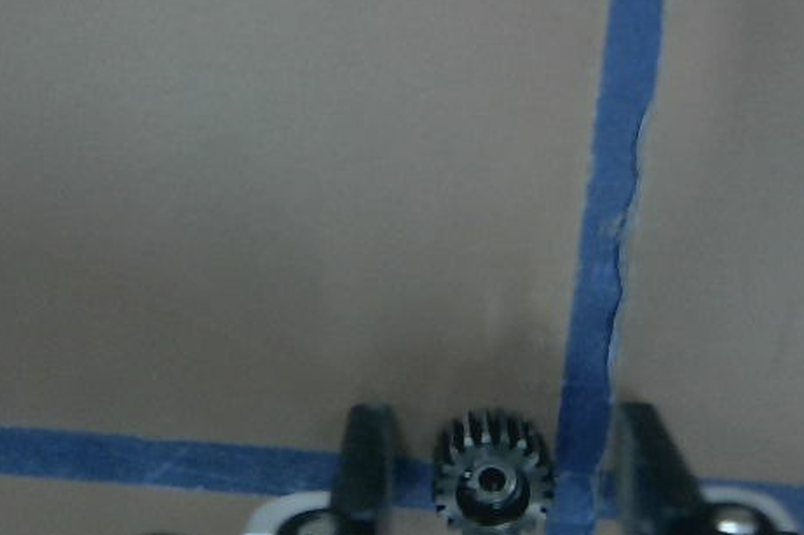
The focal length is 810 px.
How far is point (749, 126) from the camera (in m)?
0.145
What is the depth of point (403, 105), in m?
0.143
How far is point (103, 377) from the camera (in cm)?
15.0
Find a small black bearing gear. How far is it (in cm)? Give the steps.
Pixel: (494, 471)
Opposite edges: (435, 476), (553, 476)
Size in pixels = 553 - 435 = 118 px
True size ~ 2.2 cm
Distance from the camera = focal length * true size / size in pixels = 810 * 2.2 / 118 = 15.1 cm
